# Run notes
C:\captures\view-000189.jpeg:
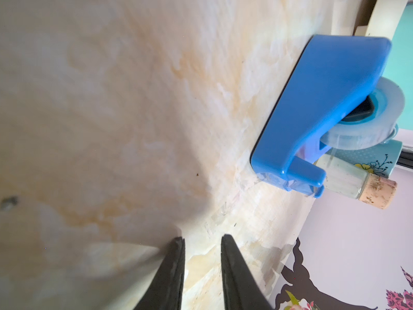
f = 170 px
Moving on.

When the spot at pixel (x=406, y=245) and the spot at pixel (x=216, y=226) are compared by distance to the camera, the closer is the spot at pixel (x=216, y=226).
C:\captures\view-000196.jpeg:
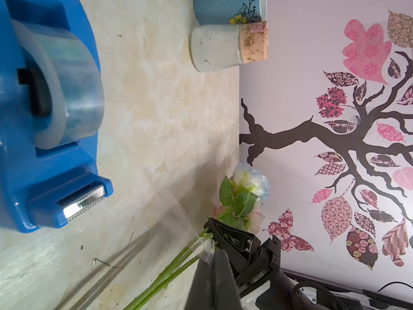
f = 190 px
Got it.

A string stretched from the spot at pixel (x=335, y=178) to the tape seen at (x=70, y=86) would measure seventy-five centimetres.
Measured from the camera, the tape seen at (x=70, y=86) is eight centimetres away.
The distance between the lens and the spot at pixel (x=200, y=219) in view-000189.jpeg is eleven centimetres.
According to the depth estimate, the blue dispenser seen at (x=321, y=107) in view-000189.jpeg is eleven centimetres from the camera.
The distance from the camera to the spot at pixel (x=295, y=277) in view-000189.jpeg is sixty-one centimetres.
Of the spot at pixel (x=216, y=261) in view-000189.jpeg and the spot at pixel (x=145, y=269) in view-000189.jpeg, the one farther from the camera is the spot at pixel (x=216, y=261) in view-000189.jpeg.
